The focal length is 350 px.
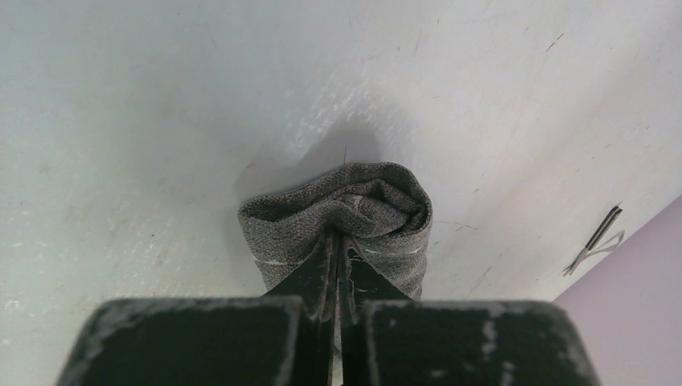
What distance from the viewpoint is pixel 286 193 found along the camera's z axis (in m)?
0.131

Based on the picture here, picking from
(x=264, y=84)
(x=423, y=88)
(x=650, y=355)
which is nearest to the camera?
(x=264, y=84)

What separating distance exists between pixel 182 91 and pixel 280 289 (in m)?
0.057

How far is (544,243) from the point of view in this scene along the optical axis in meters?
0.392

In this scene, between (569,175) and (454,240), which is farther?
(569,175)

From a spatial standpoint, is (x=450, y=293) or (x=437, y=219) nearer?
(x=437, y=219)

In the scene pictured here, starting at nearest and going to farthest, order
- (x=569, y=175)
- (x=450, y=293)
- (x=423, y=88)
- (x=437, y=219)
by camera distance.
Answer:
1. (x=423, y=88)
2. (x=437, y=219)
3. (x=569, y=175)
4. (x=450, y=293)

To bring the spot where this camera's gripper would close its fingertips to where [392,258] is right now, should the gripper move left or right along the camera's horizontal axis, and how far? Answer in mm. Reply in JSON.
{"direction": "right", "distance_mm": 22}

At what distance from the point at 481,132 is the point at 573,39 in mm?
57

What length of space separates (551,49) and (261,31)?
13.5 cm

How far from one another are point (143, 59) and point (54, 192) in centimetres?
4.4

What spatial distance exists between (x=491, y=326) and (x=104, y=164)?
0.328ft

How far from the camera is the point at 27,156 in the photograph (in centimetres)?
8.2

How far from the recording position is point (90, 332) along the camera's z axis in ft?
0.105

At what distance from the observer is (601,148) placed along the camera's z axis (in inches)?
10.91

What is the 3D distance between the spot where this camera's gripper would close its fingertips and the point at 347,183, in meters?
0.023

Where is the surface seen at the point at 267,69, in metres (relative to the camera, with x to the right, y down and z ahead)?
(-0.021, -0.035, 0.097)

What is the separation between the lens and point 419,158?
0.161 metres

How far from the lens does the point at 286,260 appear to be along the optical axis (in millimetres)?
131

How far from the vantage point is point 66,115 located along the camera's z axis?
0.262 ft

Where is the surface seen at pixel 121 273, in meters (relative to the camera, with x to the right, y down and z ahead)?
(-0.077, 0.028, 0.119)

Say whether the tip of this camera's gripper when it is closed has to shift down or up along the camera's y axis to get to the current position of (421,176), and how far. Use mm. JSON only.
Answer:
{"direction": "up", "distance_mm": 27}

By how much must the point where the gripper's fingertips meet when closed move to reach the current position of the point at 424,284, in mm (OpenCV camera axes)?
(68, 55, 132)

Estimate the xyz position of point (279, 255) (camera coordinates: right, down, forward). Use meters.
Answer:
(-0.024, 0.023, 0.129)

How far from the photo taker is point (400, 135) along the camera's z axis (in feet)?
0.471

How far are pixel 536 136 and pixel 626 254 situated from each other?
780 mm

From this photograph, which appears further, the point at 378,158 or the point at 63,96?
the point at 378,158
